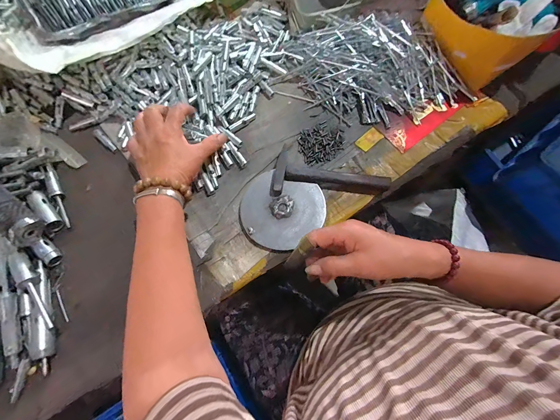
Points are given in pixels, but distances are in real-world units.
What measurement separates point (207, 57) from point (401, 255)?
1.416 feet

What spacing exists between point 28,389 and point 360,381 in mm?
434

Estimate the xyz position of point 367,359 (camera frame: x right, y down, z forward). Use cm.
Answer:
(9.9, 16.9, 30.4)

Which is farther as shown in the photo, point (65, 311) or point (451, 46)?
point (451, 46)

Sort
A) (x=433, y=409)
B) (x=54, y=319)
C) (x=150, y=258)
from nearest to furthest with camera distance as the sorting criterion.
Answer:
(x=433, y=409) → (x=150, y=258) → (x=54, y=319)

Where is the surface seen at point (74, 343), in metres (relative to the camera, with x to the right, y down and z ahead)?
(-0.292, 0.189, 0.381)

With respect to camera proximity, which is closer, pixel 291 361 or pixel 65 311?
pixel 65 311

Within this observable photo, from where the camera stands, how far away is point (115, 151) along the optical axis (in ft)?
1.476

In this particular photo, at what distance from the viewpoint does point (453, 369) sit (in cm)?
24.0

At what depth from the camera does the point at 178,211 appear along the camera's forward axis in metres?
0.344

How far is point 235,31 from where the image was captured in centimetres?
49.3

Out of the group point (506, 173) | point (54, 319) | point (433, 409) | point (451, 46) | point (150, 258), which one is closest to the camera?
point (433, 409)

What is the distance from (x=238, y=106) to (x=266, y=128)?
0.206ft

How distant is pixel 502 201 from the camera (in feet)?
2.551

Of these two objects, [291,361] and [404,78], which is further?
[291,361]

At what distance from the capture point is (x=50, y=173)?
1.420 feet

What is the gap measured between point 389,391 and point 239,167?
0.346 m

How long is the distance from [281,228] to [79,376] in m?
0.344

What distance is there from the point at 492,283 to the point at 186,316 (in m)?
0.362

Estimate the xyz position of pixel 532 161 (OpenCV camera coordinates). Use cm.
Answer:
(58.8, -11.4, 62.7)

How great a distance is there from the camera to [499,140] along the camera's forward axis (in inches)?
40.94

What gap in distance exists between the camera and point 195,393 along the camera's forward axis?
23.1 centimetres

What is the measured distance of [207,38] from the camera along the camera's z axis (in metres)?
0.465
